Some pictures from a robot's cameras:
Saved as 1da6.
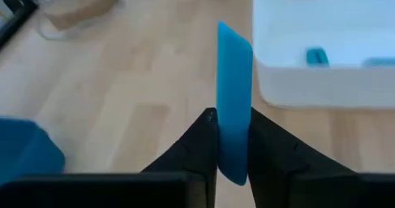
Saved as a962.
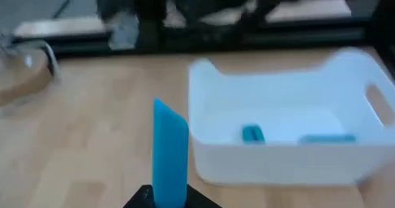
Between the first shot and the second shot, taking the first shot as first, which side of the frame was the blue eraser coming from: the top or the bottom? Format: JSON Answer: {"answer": "the top"}
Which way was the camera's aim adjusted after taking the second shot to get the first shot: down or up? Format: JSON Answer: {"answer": "down"}
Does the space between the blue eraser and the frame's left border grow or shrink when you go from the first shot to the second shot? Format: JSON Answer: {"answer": "shrink"}
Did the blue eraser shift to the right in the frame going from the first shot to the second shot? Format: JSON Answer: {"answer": "no"}
